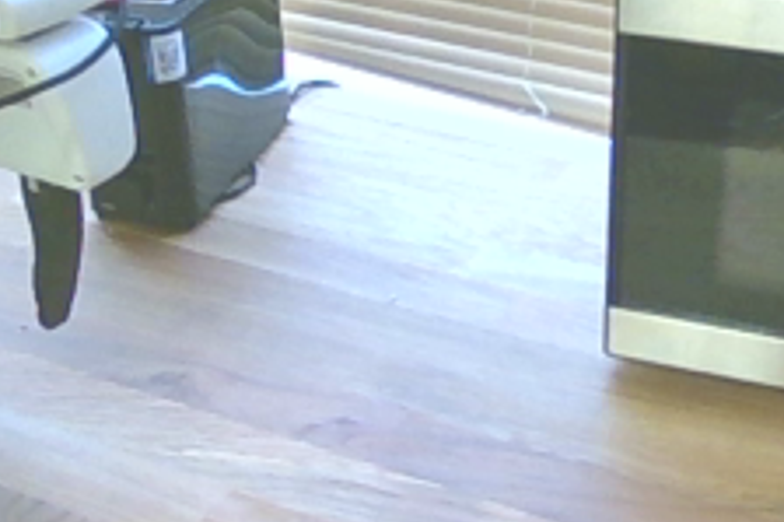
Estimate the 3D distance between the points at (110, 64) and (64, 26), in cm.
2.6
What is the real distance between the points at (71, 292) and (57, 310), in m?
0.01
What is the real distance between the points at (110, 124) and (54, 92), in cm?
3.4
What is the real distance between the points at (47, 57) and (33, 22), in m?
0.02
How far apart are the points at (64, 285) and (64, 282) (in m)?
0.002
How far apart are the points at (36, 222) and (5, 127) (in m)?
0.06
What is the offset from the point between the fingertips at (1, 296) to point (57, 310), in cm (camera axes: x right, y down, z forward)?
4.1, 0.7, -2.8
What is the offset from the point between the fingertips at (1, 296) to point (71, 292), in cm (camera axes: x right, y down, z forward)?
4.6, -0.2, -2.4
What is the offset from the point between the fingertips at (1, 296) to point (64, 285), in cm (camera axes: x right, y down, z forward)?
4.6, -0.6, -3.2
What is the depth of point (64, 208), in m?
0.70
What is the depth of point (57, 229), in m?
0.70
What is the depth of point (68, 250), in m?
0.71
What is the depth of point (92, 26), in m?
0.65
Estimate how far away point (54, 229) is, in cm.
69.7
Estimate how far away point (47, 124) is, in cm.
64.7
